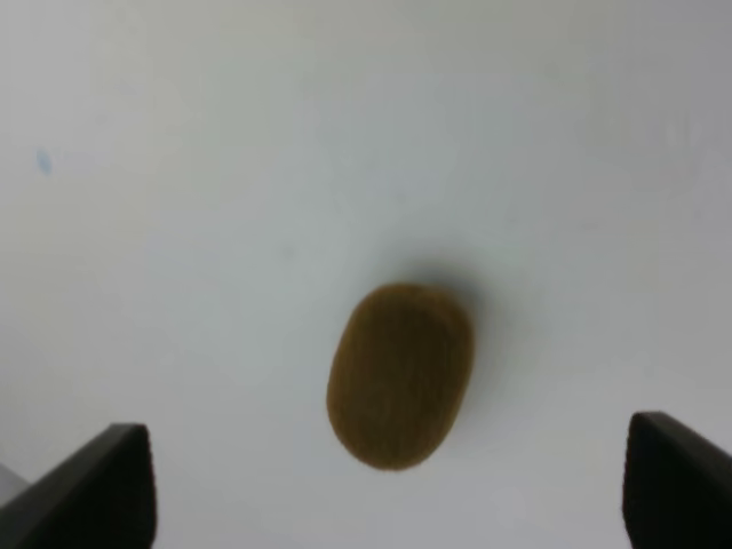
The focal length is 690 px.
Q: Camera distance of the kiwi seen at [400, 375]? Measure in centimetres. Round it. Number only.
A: 25
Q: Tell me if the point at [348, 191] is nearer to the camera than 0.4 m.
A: yes
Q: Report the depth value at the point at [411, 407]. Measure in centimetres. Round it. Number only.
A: 25
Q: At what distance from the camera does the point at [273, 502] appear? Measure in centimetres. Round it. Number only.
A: 9
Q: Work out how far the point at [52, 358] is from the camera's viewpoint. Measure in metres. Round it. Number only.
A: 0.34
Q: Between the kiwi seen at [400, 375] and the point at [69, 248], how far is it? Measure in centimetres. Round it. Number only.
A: 17
